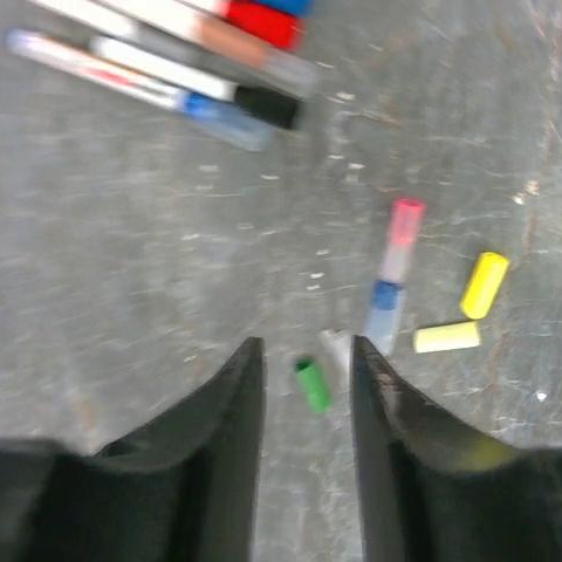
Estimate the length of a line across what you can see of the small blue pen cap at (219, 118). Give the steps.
Actual size ≈ 4.1 cm
Edge pixels: (186, 102), (267, 142)
Apparent size = √((267 − 186)² + (142 − 102)²) = 90 px
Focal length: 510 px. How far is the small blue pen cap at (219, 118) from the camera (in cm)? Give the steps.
Distance from the camera = focal length × actual size ÷ apparent size = 510 × 4.1 ÷ 90 = 23.2 cm
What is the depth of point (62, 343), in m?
0.333
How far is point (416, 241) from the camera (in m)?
0.244
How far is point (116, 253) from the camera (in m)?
0.291
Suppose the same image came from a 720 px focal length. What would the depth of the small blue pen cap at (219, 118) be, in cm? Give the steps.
Distance from the camera = focal length × actual size ÷ apparent size = 720 × 4.1 ÷ 90 = 32.8 cm
